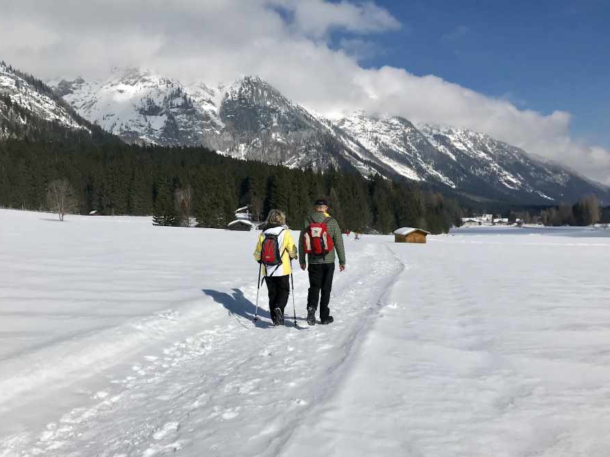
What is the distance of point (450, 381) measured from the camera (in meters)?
4.65

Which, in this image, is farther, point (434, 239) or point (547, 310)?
point (434, 239)

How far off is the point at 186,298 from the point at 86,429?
6365 mm

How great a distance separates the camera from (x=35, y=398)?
470 centimetres

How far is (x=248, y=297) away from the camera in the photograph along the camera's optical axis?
38.6 feet

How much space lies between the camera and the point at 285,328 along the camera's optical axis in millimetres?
8143

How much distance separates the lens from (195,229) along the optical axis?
66.7 metres

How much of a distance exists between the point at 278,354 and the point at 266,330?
1921mm

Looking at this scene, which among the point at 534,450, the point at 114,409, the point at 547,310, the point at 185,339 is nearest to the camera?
the point at 534,450

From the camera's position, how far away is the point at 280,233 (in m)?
8.39

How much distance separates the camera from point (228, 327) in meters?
8.39

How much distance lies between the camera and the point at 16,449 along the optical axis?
3656mm

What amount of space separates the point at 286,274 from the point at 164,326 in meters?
2.83

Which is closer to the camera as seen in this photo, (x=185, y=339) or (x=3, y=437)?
(x=3, y=437)

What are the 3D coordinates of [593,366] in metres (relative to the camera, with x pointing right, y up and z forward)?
(3.90, -1.88, 4.99)

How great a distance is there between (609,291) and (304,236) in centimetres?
1072

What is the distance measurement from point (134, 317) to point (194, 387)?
3.66 m

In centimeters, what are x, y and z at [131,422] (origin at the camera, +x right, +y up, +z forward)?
(-198, -222, 418)

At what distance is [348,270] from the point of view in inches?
767

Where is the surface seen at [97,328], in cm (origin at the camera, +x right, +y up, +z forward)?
(-400, -194, 706)

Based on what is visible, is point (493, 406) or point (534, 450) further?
point (493, 406)

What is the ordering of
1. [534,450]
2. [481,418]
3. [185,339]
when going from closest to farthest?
[534,450] < [481,418] < [185,339]

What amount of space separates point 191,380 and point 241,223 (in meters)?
74.2
